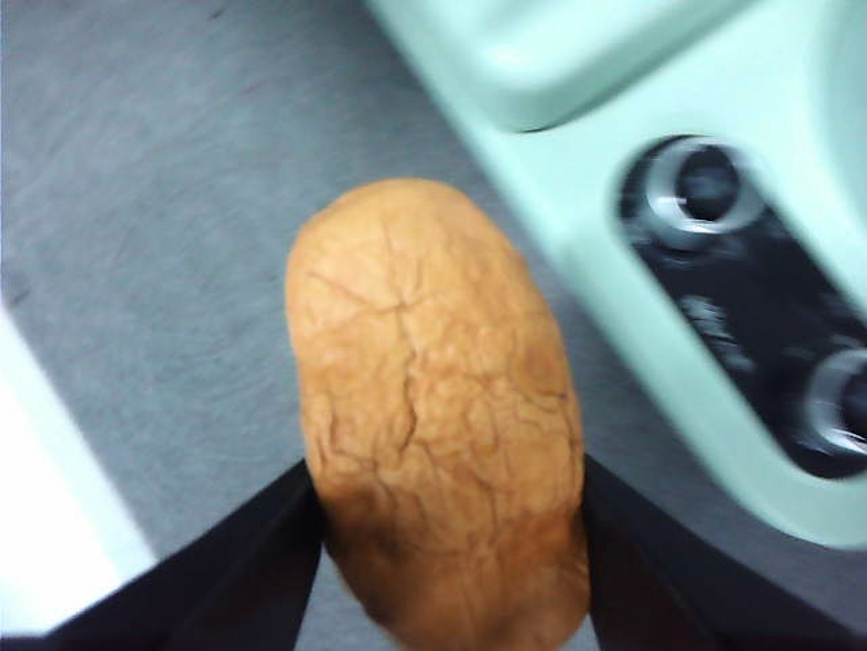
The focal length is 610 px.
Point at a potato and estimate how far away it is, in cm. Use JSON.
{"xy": [440, 423], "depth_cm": 9.3}
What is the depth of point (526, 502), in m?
0.094
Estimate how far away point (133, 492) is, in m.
0.267
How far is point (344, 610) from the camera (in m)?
0.255
